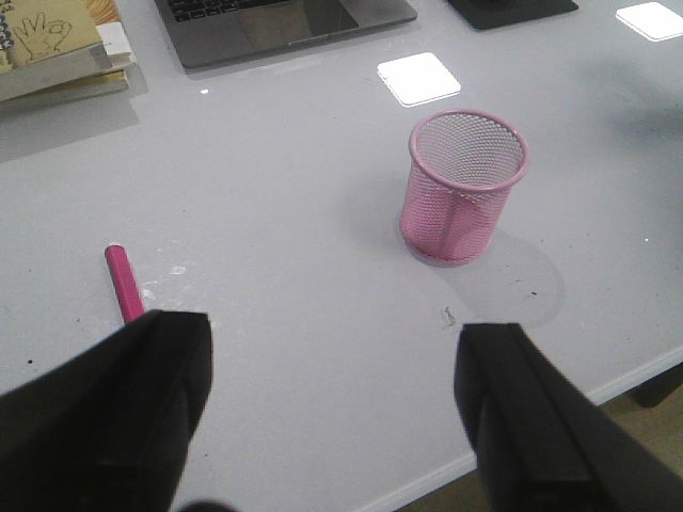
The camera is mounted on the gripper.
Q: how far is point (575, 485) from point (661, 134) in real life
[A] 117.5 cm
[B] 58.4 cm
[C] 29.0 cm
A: B
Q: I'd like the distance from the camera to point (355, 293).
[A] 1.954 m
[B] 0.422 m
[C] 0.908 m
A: B
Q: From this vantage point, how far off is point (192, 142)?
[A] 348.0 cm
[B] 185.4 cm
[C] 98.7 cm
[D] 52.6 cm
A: D
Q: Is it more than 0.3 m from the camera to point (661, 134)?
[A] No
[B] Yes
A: B
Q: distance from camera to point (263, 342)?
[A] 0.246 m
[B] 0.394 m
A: B
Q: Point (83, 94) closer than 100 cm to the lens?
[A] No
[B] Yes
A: B
